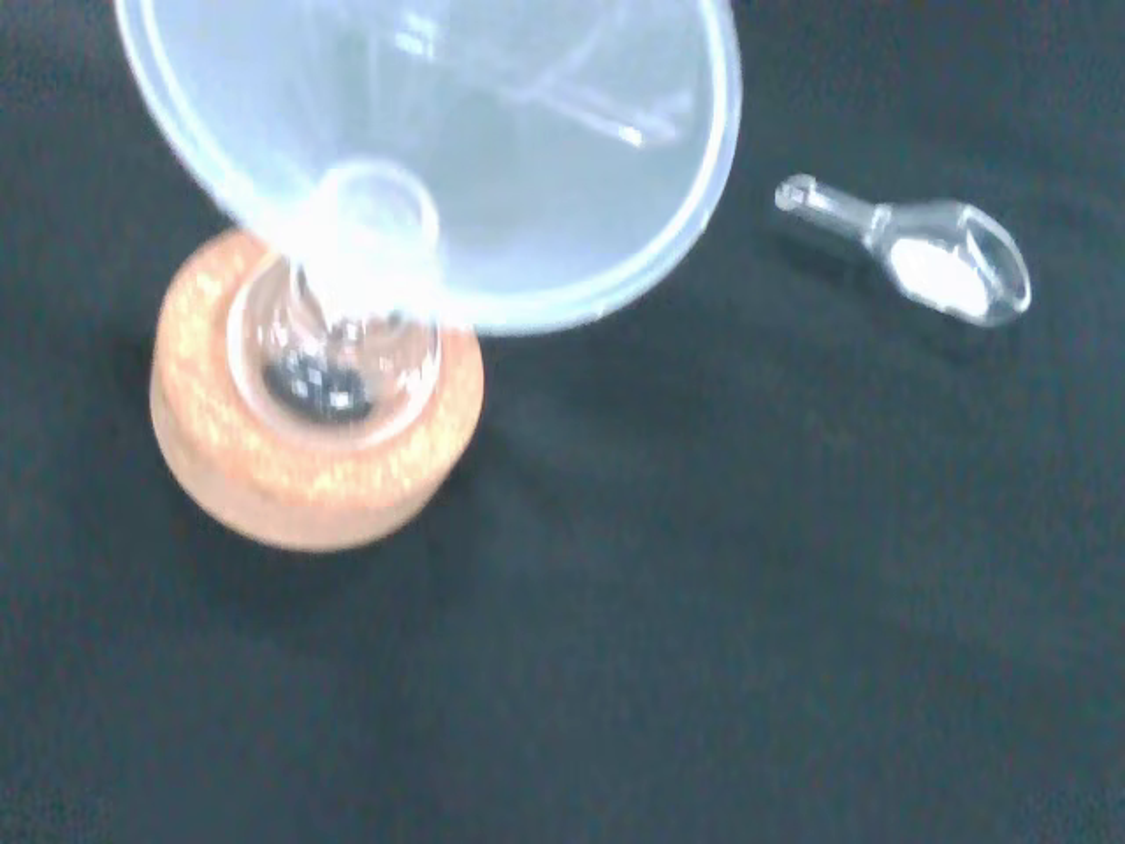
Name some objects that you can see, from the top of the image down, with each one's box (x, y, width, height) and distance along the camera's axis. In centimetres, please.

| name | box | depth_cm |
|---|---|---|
| clear spoon | [775, 174, 257, 155] | 40.2 |
| round cork stand | [149, 230, 334, 322] | 24.1 |
| white powder | [888, 237, 103, 81] | 40.1 |
| glass round-bottom flask | [227, 258, 214, 190] | 25.1 |

